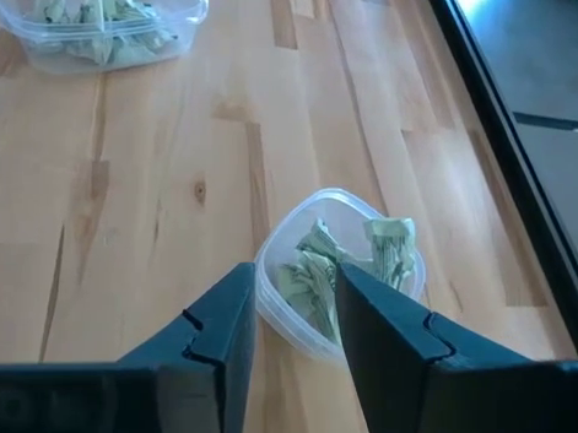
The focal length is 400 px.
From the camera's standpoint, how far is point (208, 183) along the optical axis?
0.909 feet

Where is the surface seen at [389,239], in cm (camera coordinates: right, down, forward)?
(5.6, 1.3, 22.6)

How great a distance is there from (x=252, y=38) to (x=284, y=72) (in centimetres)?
4.8

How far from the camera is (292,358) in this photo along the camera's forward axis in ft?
0.77

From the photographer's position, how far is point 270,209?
28.2cm

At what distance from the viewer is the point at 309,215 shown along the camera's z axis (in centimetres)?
23.6

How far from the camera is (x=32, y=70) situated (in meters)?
0.28

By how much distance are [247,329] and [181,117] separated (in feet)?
0.82

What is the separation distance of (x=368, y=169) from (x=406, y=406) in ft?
0.89

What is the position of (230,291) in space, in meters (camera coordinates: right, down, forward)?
(-0.013, 0.016, 0.085)

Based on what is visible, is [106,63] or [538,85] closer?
[106,63]

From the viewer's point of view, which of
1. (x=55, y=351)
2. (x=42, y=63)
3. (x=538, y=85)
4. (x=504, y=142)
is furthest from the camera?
(x=538, y=85)

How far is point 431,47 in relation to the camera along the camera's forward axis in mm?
447

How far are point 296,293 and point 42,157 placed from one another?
185 mm

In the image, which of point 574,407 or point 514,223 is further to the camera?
point 514,223

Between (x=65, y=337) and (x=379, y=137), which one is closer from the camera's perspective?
(x=65, y=337)

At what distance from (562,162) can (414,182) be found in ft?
6.33

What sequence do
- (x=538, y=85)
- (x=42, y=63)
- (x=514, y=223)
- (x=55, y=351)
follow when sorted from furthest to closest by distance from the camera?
(x=538, y=85) > (x=514, y=223) > (x=42, y=63) > (x=55, y=351)

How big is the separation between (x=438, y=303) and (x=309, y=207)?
0.13 m

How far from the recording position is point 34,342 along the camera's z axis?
199 millimetres

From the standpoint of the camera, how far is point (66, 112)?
0.27 metres

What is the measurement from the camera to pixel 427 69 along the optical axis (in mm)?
424

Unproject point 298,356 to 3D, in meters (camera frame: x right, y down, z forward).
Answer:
(0.006, 0.083, 0.238)
